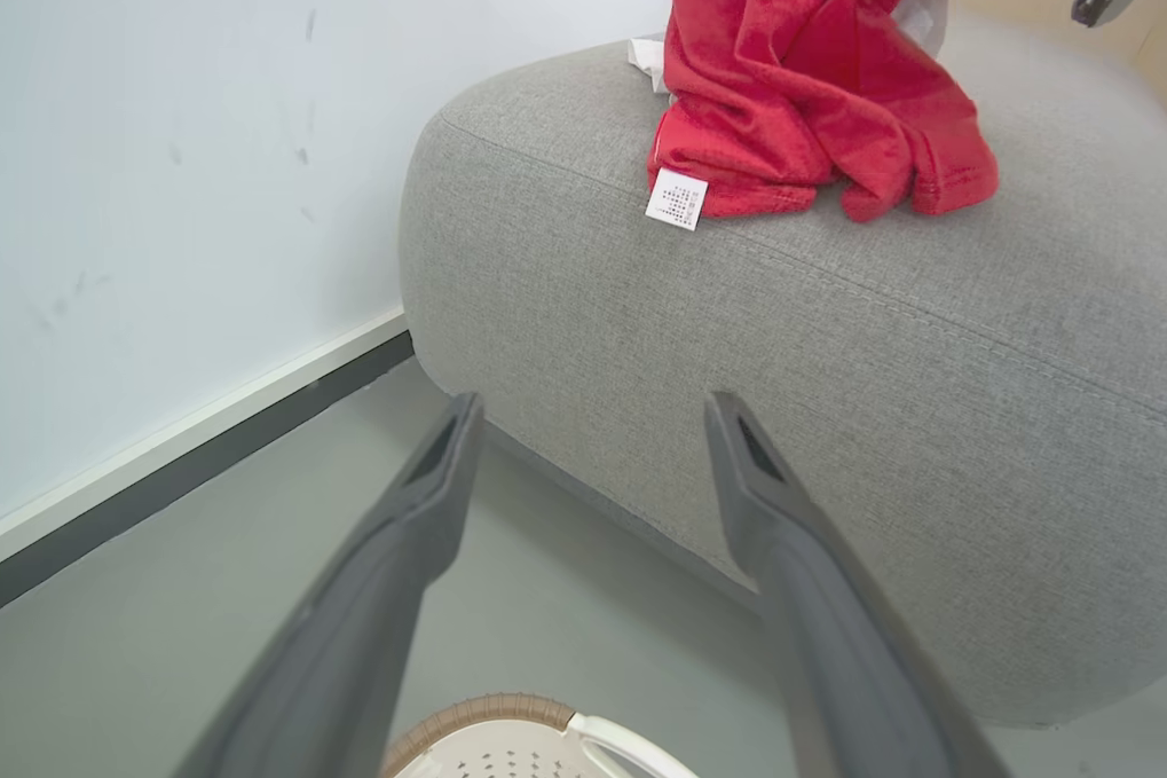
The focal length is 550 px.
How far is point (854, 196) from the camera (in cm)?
26.6
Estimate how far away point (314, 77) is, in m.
0.418
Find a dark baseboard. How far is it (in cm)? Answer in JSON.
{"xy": [88, 535], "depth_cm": 43.3}
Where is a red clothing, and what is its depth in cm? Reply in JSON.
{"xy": [815, 97], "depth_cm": 25.6}
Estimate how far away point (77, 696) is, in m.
0.365
